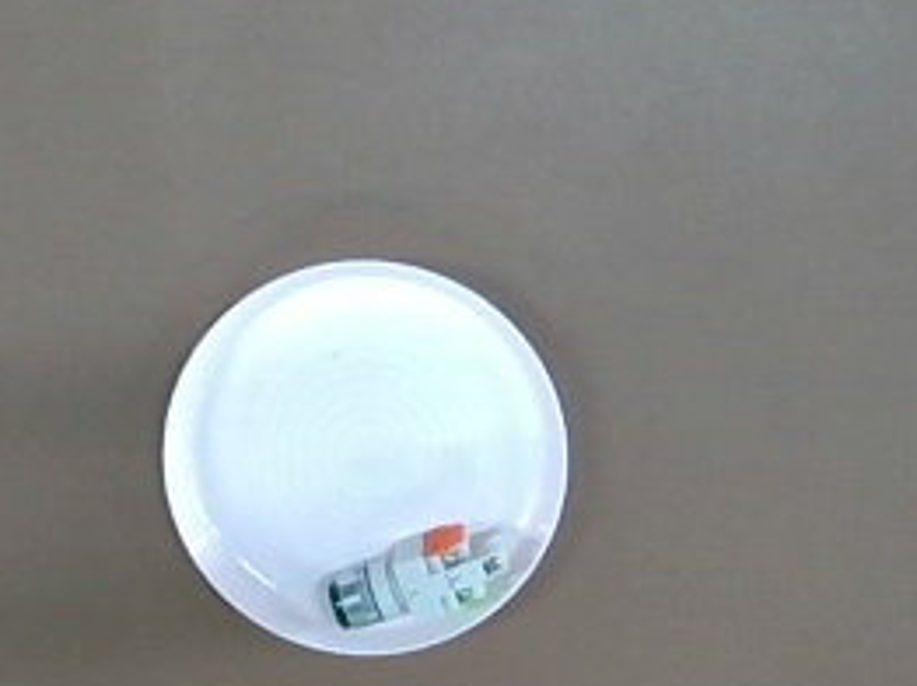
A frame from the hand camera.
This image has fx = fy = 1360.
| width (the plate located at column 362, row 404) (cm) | 18.4 |
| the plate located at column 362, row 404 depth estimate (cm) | 62.8 |
